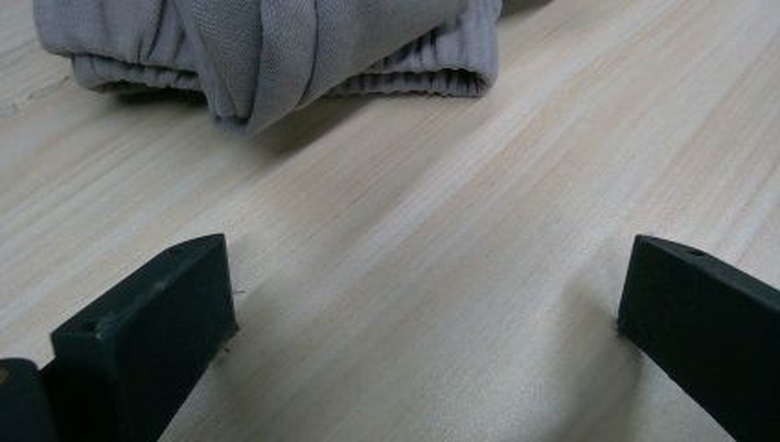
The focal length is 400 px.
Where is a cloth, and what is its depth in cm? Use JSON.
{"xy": [276, 46], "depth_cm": 7.7}
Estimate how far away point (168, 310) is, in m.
0.065
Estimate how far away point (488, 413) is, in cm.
8.9
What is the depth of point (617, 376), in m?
0.092
